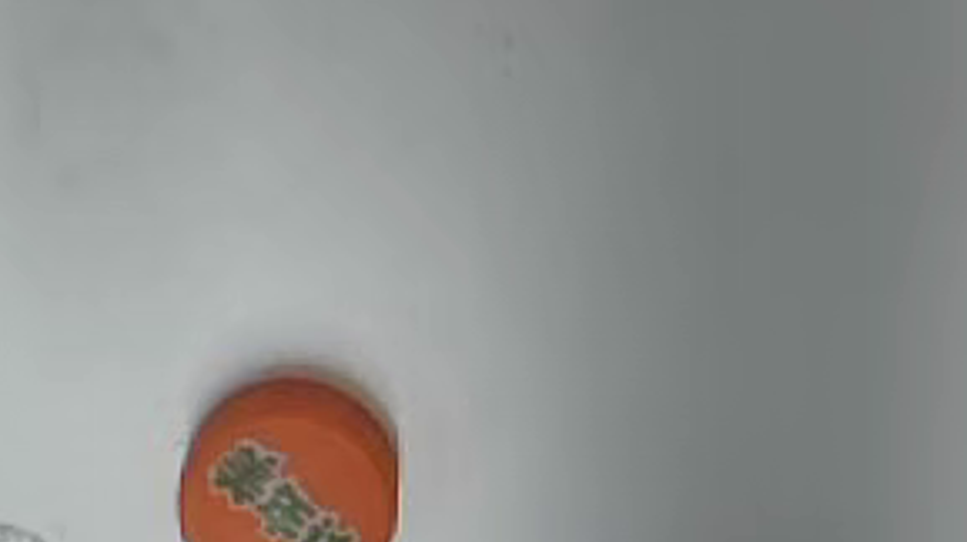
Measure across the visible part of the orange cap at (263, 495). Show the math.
Physical size ≈ 2.8 cm
Edge pixels: (182, 495), (396, 495)
Apparent size = 396 - 182 = 214 px
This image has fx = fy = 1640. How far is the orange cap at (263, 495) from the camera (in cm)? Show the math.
Distance from the camera = focal length * physical size / apparent size = 1640 * 2.8 / 214 = 21.5 cm
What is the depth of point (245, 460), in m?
0.21
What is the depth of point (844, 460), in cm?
21.7
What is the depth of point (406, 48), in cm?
20.5
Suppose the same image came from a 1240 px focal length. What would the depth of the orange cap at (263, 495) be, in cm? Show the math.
Distance from the camera = focal length * physical size / apparent size = 1240 * 2.8 / 214 = 16.2 cm
